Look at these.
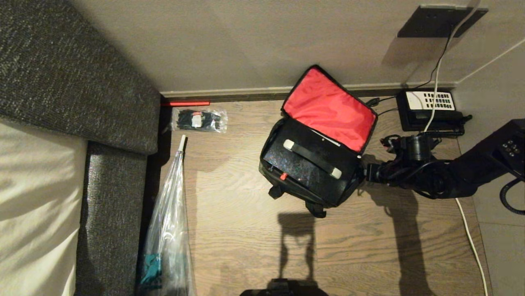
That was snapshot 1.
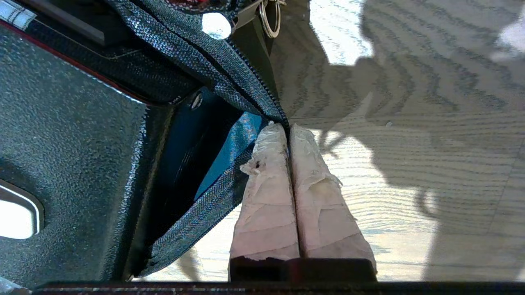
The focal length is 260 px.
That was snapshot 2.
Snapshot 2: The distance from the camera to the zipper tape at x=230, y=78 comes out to 11.8 cm.
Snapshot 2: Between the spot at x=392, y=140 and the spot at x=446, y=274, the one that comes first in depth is the spot at x=392, y=140.
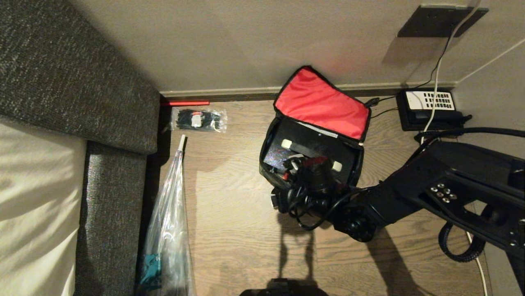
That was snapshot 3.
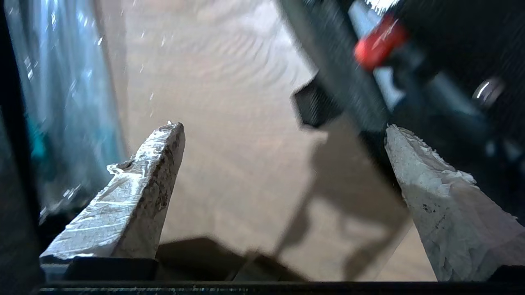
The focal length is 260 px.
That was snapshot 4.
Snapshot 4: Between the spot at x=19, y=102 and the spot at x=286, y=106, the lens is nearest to the spot at x=286, y=106.
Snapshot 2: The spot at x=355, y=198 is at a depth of 26.8 cm.
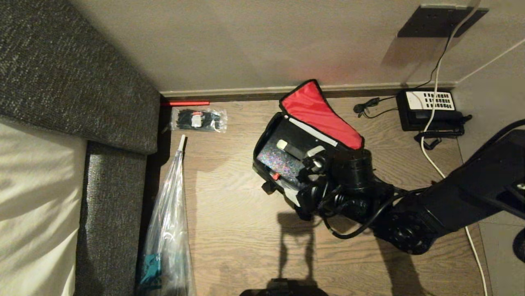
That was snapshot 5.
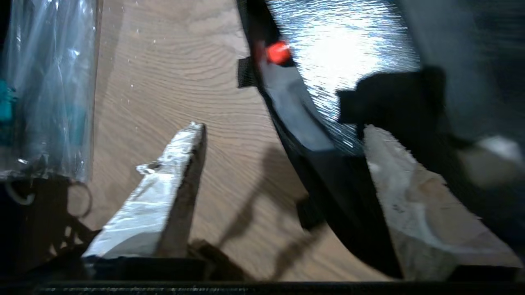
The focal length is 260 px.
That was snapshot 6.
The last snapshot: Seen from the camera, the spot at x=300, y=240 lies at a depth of 39.3 cm.
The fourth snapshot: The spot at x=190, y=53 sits 34.8 cm from the camera.
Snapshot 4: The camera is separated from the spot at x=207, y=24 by 32.3 cm.
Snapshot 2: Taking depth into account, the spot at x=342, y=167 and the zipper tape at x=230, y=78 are 16.8 cm apart.
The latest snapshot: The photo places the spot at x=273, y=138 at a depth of 37.6 cm.
